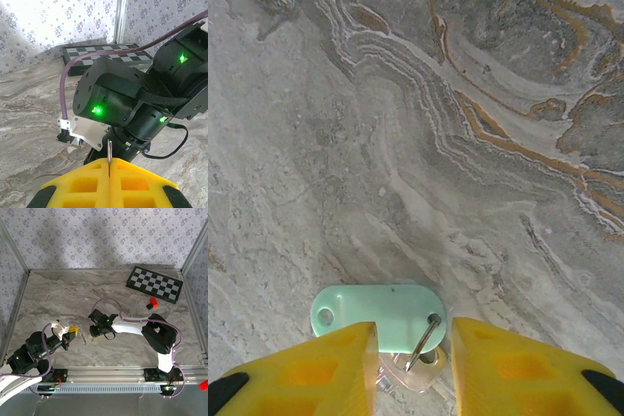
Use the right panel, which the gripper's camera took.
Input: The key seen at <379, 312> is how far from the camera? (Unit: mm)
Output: 112 millimeters
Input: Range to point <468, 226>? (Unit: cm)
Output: 10.6 centimeters
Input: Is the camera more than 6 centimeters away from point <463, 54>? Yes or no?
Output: Yes
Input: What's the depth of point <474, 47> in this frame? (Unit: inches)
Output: 4.1 inches
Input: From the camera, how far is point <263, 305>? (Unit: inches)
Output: 5.0 inches
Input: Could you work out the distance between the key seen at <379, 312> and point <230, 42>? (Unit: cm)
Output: 11.4 centimeters
